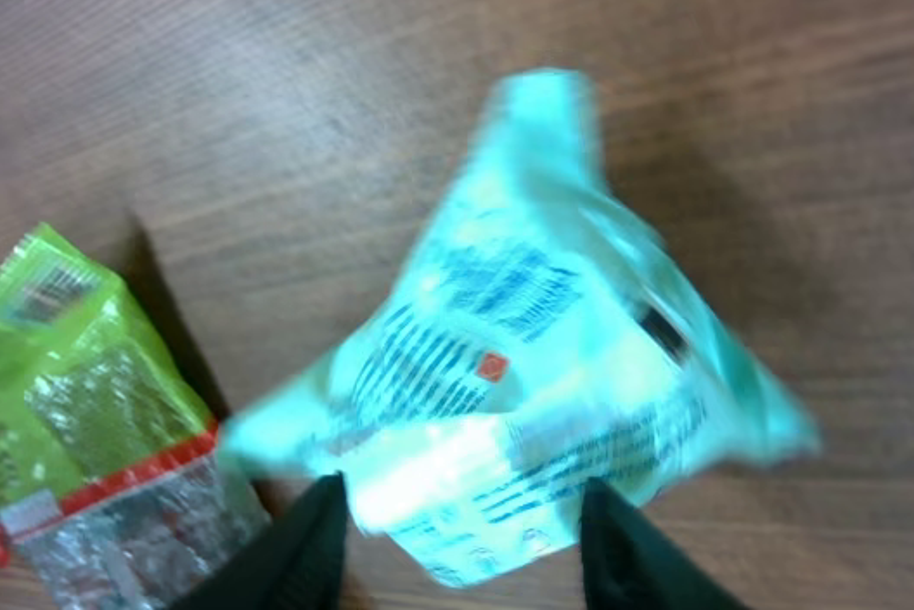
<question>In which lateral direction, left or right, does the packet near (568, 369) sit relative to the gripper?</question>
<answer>right</answer>
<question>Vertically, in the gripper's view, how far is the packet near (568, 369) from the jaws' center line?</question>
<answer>up: 1 inch</answer>
